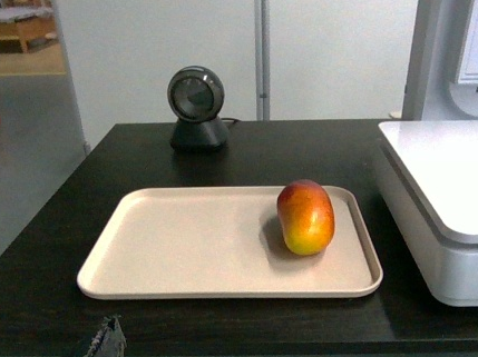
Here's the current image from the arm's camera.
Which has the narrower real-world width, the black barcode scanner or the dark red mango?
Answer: the dark red mango
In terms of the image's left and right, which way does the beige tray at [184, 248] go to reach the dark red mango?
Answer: right
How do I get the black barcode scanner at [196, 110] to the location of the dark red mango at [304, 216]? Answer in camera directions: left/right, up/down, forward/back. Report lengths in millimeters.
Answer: right 149 mm, down 175 mm and back 266 mm
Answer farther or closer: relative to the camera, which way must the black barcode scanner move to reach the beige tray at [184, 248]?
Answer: closer
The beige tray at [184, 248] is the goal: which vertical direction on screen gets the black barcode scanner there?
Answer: down
